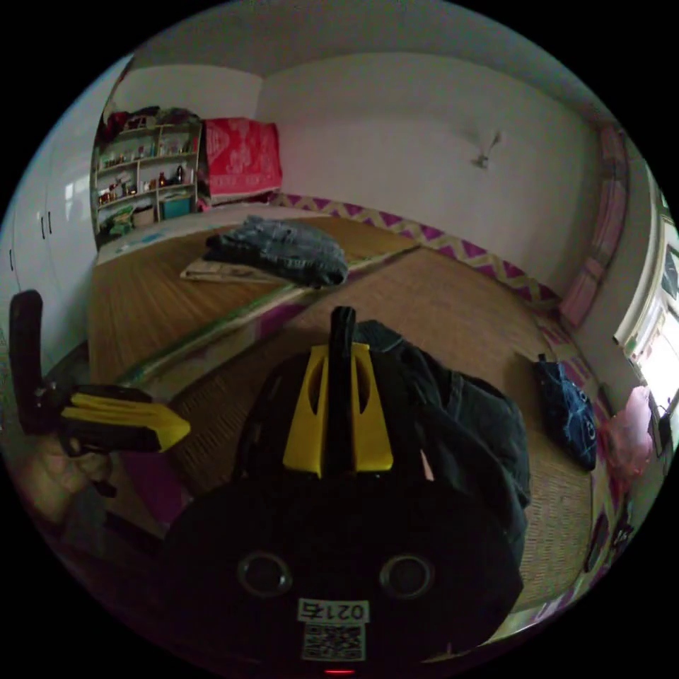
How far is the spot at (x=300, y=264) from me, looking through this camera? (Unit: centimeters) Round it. 50 cm
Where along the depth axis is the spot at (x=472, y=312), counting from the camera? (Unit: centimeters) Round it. 67 cm
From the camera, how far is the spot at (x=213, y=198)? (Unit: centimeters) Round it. 146 cm
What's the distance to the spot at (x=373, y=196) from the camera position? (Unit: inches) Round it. 61 in
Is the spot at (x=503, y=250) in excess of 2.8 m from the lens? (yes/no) No
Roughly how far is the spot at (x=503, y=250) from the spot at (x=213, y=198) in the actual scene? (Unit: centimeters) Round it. 274 cm
